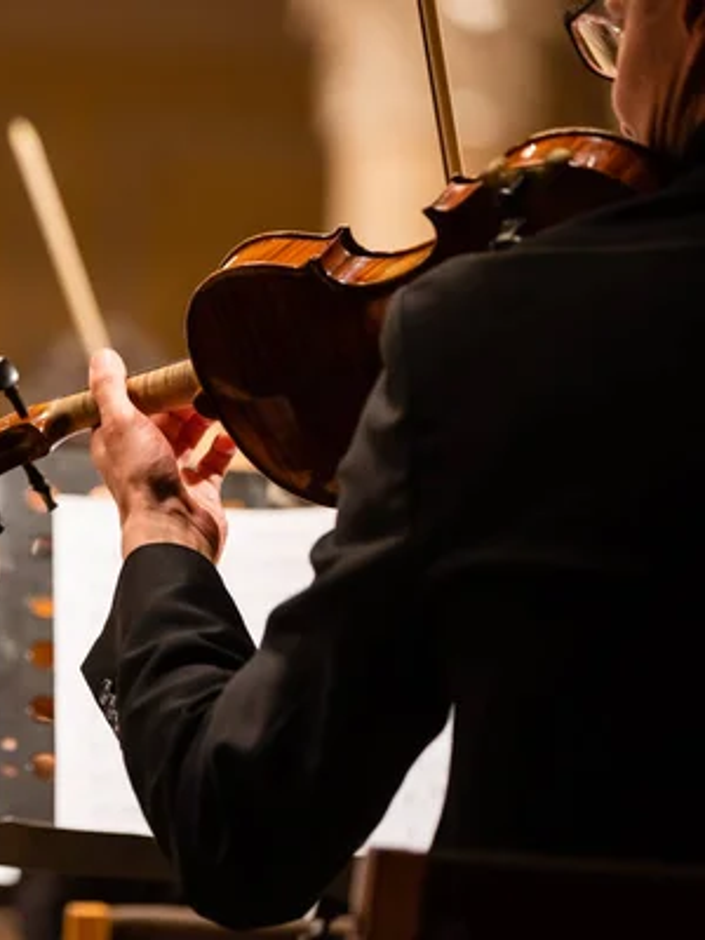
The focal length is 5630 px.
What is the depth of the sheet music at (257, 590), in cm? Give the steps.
Edge pixels: (55, 726), (453, 728)
Actual span ≈ 33.1 cm
Span in pixels = √((453 - 55)² + (728 - 726)²) = 398 px
Distance from the camera = focal length · actual span / span in pixels = 5630 · 33.1 / 398 = 468.2 cm
